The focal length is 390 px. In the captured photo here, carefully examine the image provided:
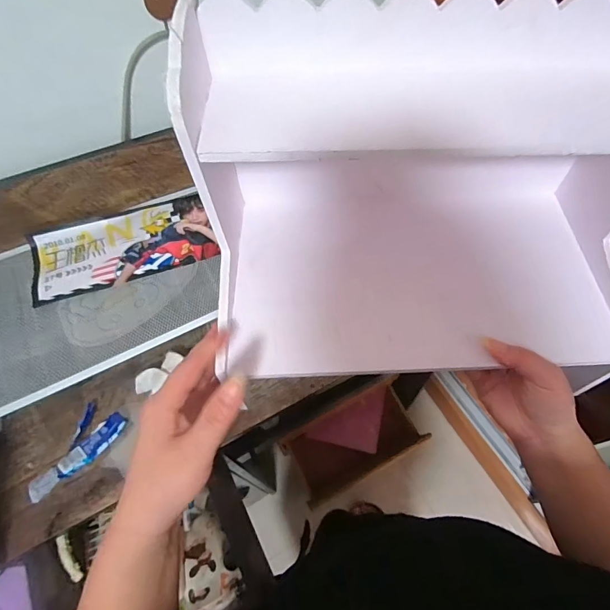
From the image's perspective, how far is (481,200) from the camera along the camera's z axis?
403mm

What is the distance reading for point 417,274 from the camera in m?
0.411

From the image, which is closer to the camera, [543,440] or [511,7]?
[511,7]

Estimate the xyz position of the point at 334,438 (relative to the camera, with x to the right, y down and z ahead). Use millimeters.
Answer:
(96, 400, 1173)

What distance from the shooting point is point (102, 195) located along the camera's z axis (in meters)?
0.664

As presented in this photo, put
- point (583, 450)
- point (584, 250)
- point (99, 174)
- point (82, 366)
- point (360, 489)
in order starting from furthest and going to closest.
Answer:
point (360, 489), point (99, 174), point (82, 366), point (584, 250), point (583, 450)

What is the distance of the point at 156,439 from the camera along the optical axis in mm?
275

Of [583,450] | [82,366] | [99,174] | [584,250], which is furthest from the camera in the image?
[99,174]

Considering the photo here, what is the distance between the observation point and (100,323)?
0.700 meters

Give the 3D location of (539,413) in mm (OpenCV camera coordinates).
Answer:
(199, 91, 313)

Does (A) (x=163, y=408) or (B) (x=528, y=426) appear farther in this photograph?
(B) (x=528, y=426)

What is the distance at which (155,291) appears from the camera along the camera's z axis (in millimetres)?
697

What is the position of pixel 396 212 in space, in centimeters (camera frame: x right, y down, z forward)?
(10.3, -10.2, 41.3)

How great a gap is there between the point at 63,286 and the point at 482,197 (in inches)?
23.70

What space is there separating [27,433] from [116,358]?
181 mm

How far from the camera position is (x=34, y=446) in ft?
1.954

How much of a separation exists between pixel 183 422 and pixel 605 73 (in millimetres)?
417

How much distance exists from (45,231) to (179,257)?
231 millimetres

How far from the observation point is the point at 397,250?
417mm

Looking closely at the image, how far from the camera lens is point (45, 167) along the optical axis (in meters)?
0.585

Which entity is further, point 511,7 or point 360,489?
point 360,489

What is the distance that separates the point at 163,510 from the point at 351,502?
1001mm

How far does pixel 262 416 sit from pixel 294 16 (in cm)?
49.1
